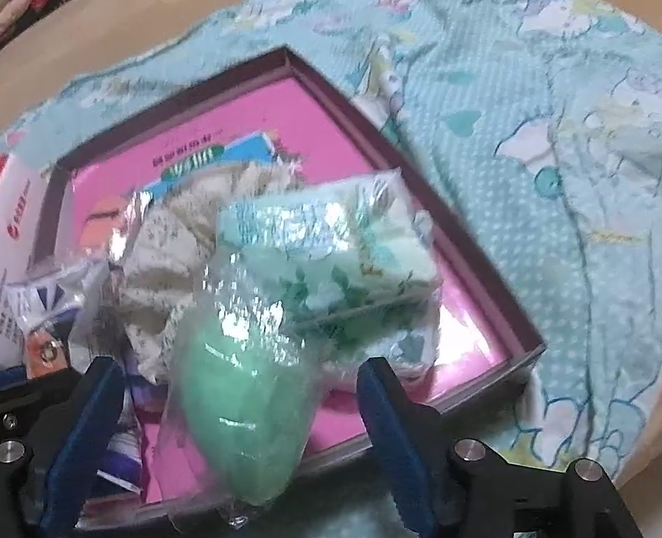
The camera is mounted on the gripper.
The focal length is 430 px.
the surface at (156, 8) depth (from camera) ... 26 inches
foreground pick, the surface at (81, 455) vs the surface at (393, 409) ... the surface at (81, 455)
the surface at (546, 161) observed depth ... 8 inches
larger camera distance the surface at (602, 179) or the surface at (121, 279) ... the surface at (602, 179)
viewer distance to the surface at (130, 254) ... 7 inches
